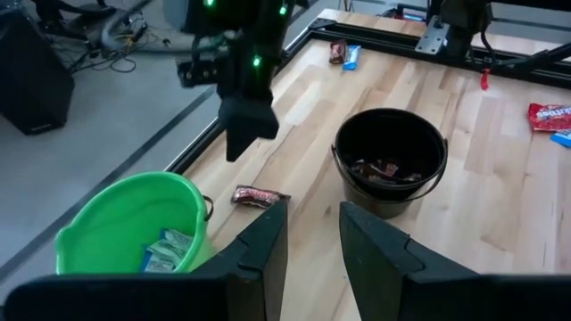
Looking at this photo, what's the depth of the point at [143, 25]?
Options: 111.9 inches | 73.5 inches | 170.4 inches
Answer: 111.9 inches
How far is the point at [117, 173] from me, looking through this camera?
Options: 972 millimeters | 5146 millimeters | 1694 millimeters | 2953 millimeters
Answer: 1694 millimeters
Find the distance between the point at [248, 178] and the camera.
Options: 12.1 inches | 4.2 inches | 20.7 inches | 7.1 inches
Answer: 20.7 inches
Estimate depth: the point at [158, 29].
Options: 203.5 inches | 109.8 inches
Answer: 109.8 inches
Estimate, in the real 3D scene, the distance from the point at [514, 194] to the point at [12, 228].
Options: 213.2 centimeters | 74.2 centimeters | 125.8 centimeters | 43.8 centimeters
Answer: 213.2 centimeters
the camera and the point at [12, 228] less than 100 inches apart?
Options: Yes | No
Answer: Yes
